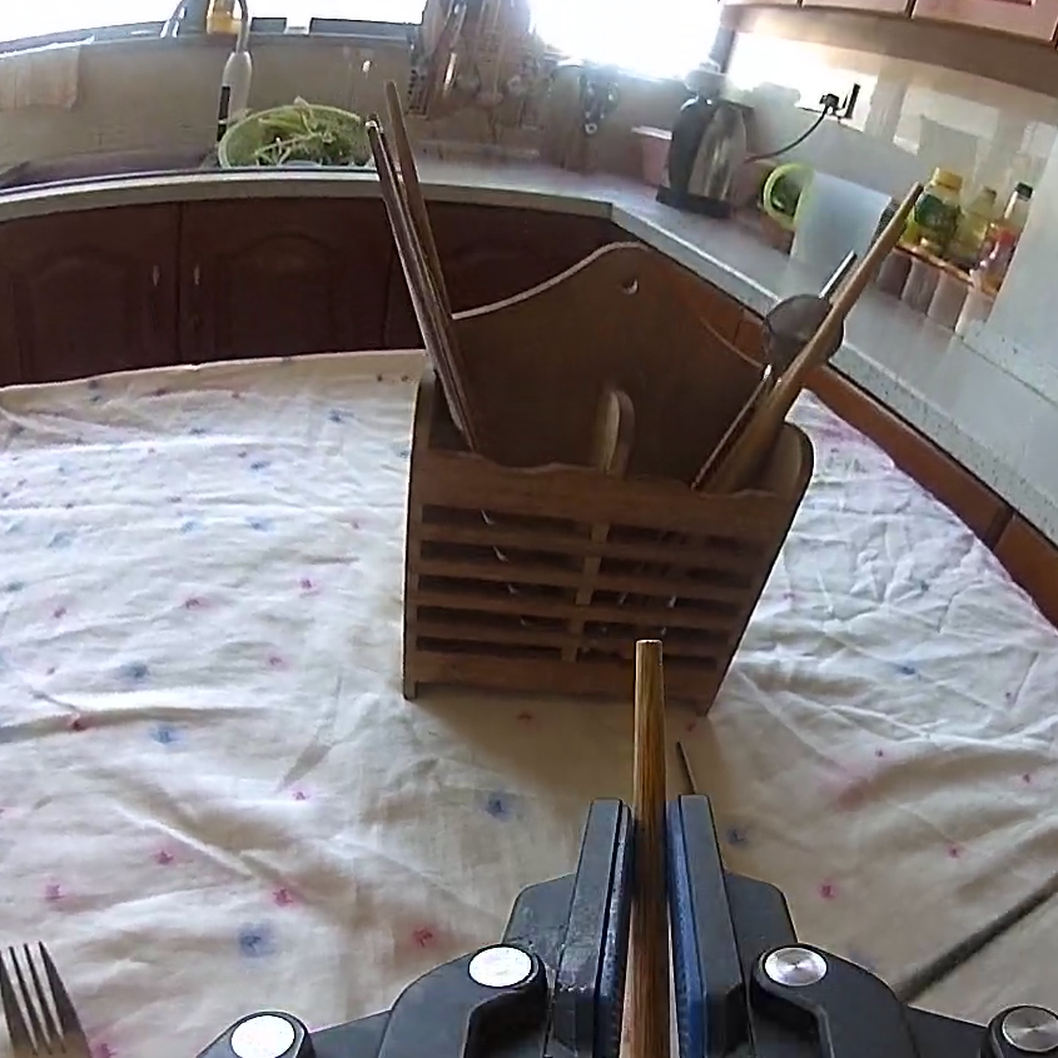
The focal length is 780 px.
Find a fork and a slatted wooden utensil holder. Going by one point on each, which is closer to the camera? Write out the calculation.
Fork: pixel (48, 1041), depth ≈ 16.2 cm
Slatted wooden utensil holder: pixel (541, 566), depth ≈ 29.5 cm
Compare the depths: 16.2 < 29.5
Answer: fork
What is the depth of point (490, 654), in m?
0.318
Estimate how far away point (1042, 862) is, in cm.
33.1
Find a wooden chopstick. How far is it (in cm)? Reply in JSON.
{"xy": [646, 996], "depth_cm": 11.1}
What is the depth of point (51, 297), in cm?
86.9
